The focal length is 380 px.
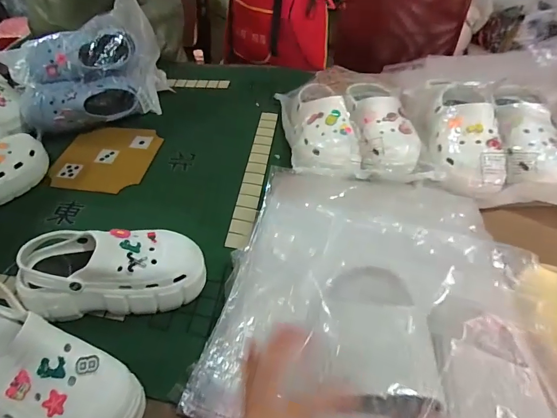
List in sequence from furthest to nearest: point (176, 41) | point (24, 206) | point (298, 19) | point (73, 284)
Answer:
point (176, 41) → point (298, 19) → point (24, 206) → point (73, 284)

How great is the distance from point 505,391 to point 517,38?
2237 millimetres

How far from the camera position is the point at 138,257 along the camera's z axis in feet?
1.625

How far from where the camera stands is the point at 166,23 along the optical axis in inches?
43.88

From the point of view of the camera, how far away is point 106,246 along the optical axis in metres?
0.477

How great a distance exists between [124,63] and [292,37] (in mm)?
435

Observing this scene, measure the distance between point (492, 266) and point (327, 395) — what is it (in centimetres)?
28.4

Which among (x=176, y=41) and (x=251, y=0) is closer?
(x=251, y=0)

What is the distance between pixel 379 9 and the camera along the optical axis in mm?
1443

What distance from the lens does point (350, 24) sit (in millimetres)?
1504

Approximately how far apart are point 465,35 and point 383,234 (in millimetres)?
2135

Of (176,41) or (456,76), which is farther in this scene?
(176,41)

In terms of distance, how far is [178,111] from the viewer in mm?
894

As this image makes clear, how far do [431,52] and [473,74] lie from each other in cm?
53.7

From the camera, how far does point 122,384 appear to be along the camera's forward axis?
1.325ft

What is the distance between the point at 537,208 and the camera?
705 mm

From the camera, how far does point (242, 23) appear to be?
103.8 centimetres

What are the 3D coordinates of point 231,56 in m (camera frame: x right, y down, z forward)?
(-0.149, -0.475, 1.143)

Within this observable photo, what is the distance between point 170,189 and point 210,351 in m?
0.467

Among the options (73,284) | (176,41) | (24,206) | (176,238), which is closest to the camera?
(73,284)

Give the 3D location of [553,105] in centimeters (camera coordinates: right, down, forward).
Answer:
(51.6, -20.1, 77.7)

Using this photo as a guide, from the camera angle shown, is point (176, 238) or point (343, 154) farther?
point (343, 154)

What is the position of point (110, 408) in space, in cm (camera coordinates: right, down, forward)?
(-17.3, 20.2, 39.3)
